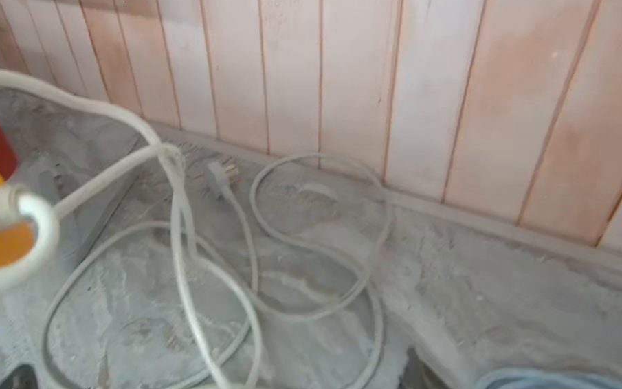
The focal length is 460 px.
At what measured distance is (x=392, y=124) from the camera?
0.51m

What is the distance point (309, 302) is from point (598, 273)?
25.5cm

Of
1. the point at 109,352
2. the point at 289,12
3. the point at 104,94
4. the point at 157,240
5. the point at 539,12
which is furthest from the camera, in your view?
the point at 104,94

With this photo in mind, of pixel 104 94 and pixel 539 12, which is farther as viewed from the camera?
pixel 104 94

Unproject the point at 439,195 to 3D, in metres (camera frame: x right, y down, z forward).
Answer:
(0.136, -0.003, 0.551)

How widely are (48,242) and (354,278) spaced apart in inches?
14.29

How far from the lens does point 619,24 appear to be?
38.0cm

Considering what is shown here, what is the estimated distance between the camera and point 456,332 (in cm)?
43.8

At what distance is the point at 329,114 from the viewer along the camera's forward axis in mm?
534

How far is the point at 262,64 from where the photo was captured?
52.1cm

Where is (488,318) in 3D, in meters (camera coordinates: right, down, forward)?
(0.144, 0.094, 0.445)

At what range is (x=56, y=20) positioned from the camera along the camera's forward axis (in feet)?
1.96

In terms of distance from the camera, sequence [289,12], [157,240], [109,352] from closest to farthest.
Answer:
[109,352], [289,12], [157,240]

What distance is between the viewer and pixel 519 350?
1.407 ft

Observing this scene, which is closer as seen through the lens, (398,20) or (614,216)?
(398,20)

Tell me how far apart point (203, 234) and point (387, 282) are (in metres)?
0.19

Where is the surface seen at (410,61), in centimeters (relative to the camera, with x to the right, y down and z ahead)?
(9.3, -12.2, 45.9)

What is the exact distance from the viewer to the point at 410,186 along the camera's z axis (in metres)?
0.56

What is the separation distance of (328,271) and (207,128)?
26.5 cm

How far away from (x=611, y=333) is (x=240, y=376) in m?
0.30

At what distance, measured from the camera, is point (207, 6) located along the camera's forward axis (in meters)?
0.49

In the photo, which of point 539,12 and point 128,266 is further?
point 128,266

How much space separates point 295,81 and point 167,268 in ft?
0.78
